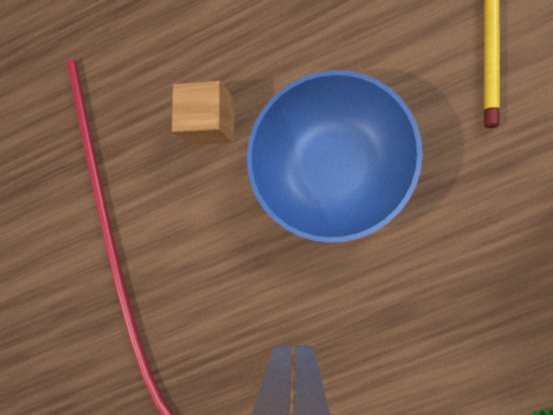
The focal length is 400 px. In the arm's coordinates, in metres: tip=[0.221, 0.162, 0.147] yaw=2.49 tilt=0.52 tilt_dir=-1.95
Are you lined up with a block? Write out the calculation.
Block: pixel (203, 112)
Where the gripper would land: (332, 293)
Error right in the picture ≈ -0.084 m
Error up in the picture ≈ 0.115 m
Picture right, in the arm's axes = (cos(yaw), sin(yaw)) = (cos(2.49), sin(2.49)) = (-0.795, 0.606)
Picture up, in the arm's axes = (-sin(yaw), cos(yaw)) = (-0.606, -0.795)
Move = error right * picture right + error up * picture up = -0.084 * (-0.795, 0.606) + 0.115 * (-0.606, -0.795) = (-0.003, -0.142) m
New position = tip + move = (0.221, 0.162) + (-0.003, -0.142) = (0.218, 0.020) m
Distance to move = sqrt((-0.003)^2 + (-0.142)^2) = 0.142 m
Lined up (within 0.02 m)? 0.142 >= 0.02, so no
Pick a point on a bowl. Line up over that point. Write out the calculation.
Bowl: pixel (334, 156)
Where the gripper would land: (332, 293)
Error right in the picture ≈ 0.000 m
Error up in the picture ≈ 0.093 m
Picture right, in the arm's axes = (cos(yaw), sin(yaw)) = (cos(2.49), sin(2.49)) = (-0.795, 0.606)
Picture up, in the arm's axes = (-sin(yaw), cos(yaw)) = (-0.606, -0.795)
Move = error right * picture right + error up * picture up = 0.000 * (-0.795, 0.606) + 0.093 * (-0.606, -0.795) = (-0.056, -0.074) m
New position = tip + move = (0.221, 0.162) + (-0.056, -0.074) = (0.165, 0.088) m
Distance to move = sqrt((-0.056)^2 + (-0.074)^2) = 0.093 m
Lined up before the move (within 0.02 m)? 0.093 >= 0.02, so no
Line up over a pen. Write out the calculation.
Pen: pixel (491, 63)
Where the gripper would land: (332, 293)
Error right in the picture ≈ 0.099 m
Error up in the picture ≈ 0.151 m
Picture right, in the arm's axes = (cos(yaw), sin(yaw)) = (cos(2.49), sin(2.49)) = (-0.795, 0.606)
Picture up, in the arm's axes = (-sin(yaw), cos(yaw)) = (-0.606, -0.795)
Move = error right * picture right + error up * picture up = 0.099 * (-0.795, 0.606) + 0.151 * (-0.606, -0.795) = (-0.170, -0.060) m
New position = tip + move = (0.221, 0.162) + (-0.170, -0.060) = (0.051, 0.102) m
Distance to move = sqrt((-0.170)^2 + (-0.060)^2) = 0.180 m
Lined up before the move (within 0.02 m)? 0.180 >= 0.02, so no
